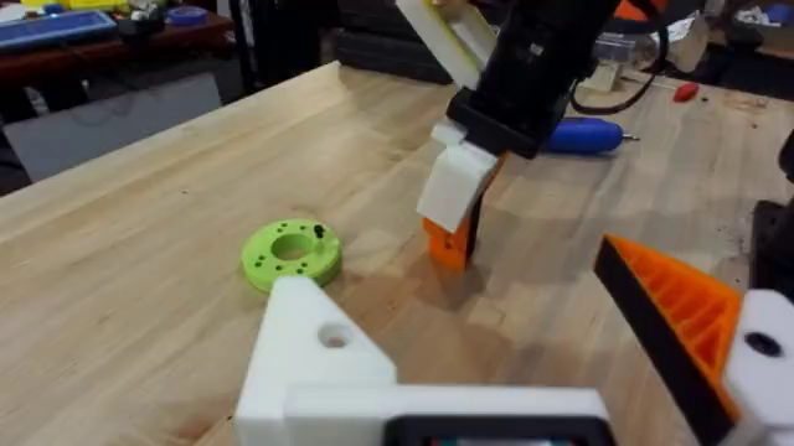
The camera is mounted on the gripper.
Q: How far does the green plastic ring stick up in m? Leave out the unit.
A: 0.023
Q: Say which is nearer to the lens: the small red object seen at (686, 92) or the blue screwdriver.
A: blue screwdriver
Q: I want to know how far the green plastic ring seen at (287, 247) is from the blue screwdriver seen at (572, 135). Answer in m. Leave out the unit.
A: 0.389
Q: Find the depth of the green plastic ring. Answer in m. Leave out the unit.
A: 0.431
